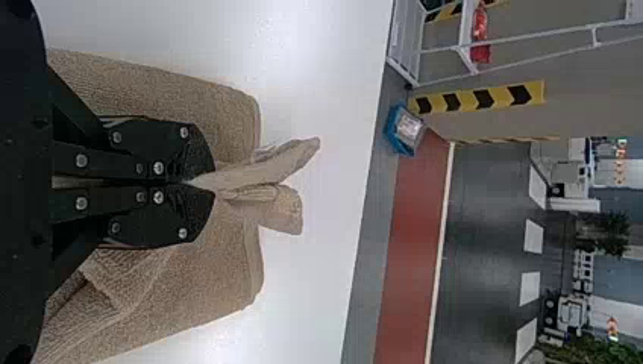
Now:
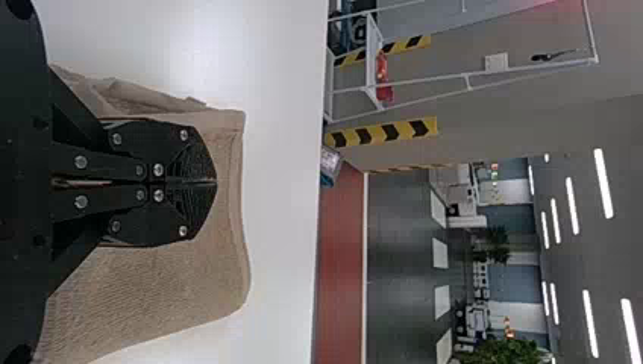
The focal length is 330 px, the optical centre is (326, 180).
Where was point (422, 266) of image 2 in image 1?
[510, 248]
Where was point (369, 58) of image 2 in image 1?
[465, 12]
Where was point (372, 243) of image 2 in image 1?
[452, 219]
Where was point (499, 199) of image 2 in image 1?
[622, 181]
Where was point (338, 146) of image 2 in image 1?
[423, 112]
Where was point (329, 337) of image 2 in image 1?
[396, 307]
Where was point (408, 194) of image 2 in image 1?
[502, 169]
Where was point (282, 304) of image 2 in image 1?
[312, 287]
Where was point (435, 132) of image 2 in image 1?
[541, 100]
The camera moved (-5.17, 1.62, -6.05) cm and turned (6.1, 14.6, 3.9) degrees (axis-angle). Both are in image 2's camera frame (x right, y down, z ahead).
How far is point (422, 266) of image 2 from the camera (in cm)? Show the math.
Match in image 1: (510, 248)
Lens distortion: small
Corrected for the turn = (510, 248) rotated by (-6.1, -14.6, -3.9) degrees = (419, 268)
Parallax in x = 419 − 422 = -3 px, too small to triangulate
Estimated depth ≈ 522.5 cm
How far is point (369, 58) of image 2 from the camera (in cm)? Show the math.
Match in image 1: (465, 12)
Lens distortion: small
Corrected for the turn = (465, 12) rotated by (-6.1, -14.6, -3.9) degrees = (361, 58)
Parallax in x = 361 − 369 = -8 px, too small to triangulate
Estimated depth ≈ 199.2 cm
